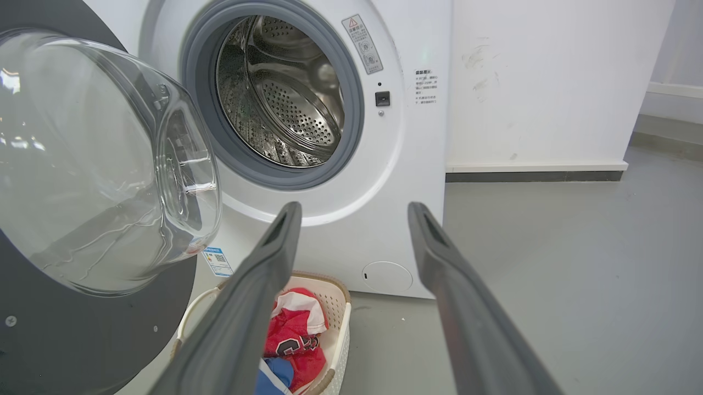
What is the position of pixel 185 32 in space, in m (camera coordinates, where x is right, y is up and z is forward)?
(-0.271, 0.270, 0.441)

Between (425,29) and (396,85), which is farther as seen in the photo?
(396,85)

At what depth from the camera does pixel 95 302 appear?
249 millimetres

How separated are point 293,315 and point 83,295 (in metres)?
0.385

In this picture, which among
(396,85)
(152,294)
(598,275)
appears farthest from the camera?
(598,275)

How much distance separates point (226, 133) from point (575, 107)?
3.448ft

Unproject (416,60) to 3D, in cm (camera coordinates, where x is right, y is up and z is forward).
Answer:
(9.3, 18.2, 36.5)

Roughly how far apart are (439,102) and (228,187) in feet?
1.506

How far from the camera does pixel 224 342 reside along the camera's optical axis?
0.197 feet

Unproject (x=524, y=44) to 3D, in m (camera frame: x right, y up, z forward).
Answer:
(0.534, 0.454, 0.797)

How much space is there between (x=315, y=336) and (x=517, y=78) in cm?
95.0

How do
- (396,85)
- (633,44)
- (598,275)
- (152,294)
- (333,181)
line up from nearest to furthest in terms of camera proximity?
(152,294) → (396,85) → (333,181) → (598,275) → (633,44)

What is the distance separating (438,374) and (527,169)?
0.817 m

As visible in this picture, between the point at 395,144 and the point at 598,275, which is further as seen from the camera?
the point at 598,275

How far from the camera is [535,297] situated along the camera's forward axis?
620 mm

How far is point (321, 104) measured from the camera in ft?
2.734

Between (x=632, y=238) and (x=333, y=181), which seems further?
(x=632, y=238)

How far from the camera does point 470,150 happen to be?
1.007 m

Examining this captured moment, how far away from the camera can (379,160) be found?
18.77 inches

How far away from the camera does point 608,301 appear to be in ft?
1.893

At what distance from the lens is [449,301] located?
2.88 inches

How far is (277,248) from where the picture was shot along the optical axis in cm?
8.7

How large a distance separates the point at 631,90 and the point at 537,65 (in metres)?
0.304
